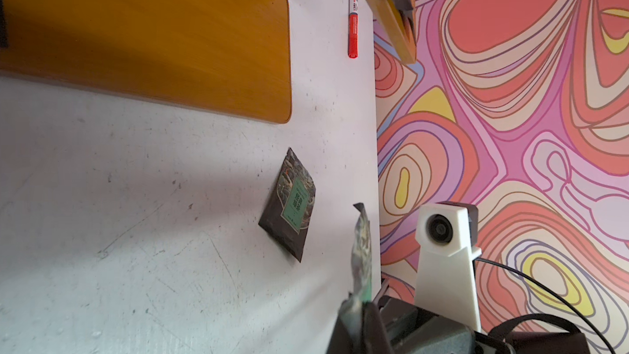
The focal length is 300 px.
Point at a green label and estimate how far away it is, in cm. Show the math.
Position in the image: (296, 202)
Endpoints: (290, 224), (302, 183)
Size in pixels = √((302 - 290)² + (224 - 183)²) = 43 px
Actual size ≈ 4.6 cm
Depth = focal length · actual size / size in pixels = 300 · 4.6 / 43 = 32.1 cm
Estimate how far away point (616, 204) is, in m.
0.589
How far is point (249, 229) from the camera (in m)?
0.256
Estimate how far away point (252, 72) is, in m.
0.256
